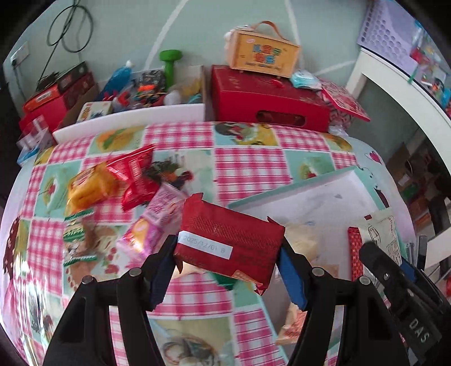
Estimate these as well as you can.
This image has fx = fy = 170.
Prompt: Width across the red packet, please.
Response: Roughly 40 millimeters.

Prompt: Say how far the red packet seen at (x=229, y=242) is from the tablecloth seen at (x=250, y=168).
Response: Roughly 198 millimeters.

